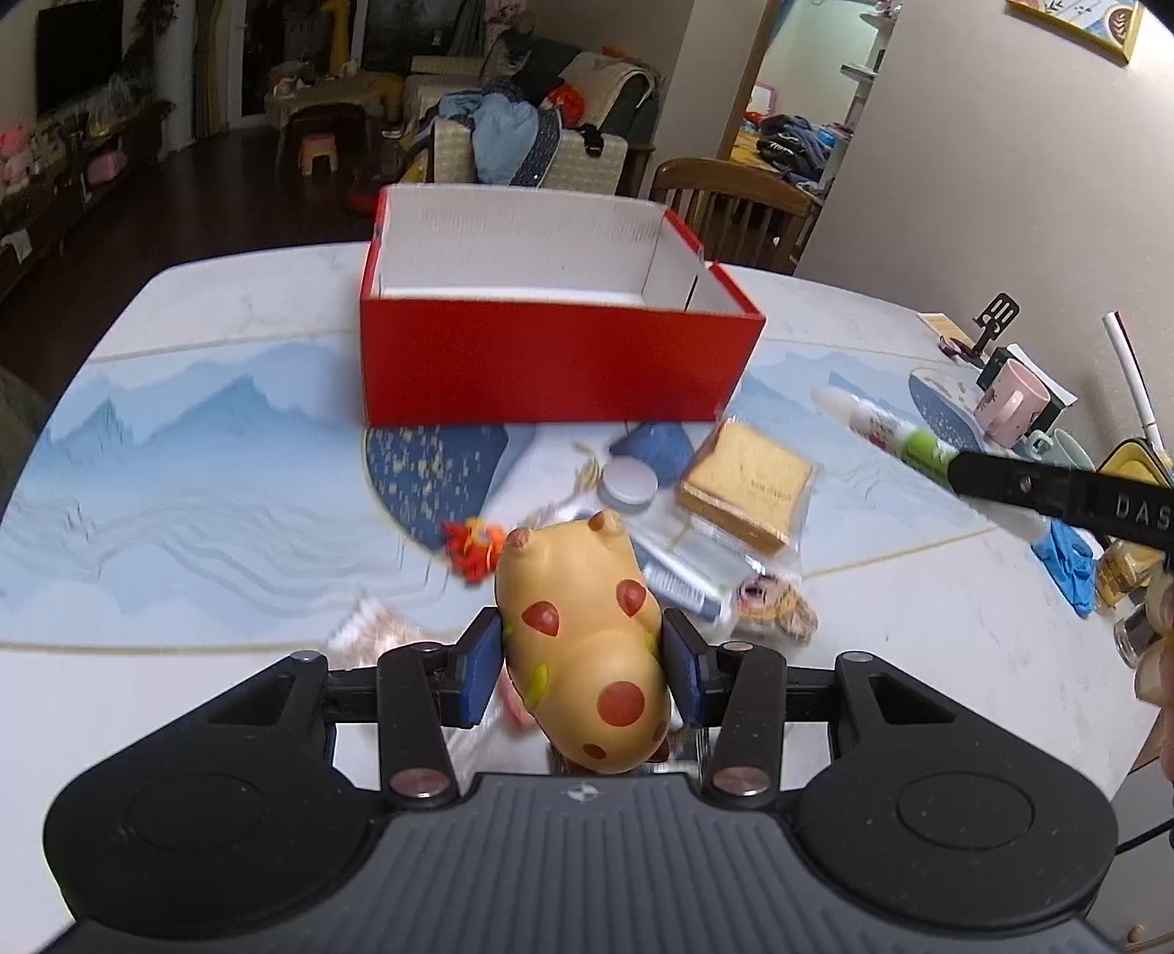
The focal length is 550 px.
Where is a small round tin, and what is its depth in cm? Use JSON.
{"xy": [628, 484], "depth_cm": 36.4}
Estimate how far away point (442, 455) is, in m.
0.365
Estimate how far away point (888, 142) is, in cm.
88.6
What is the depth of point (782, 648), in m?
0.316
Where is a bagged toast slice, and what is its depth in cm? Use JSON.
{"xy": [745, 484], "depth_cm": 37.2}
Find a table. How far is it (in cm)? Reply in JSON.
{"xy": [206, 453], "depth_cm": 32.1}
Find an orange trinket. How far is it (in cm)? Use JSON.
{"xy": [474, 550], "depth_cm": 30.5}
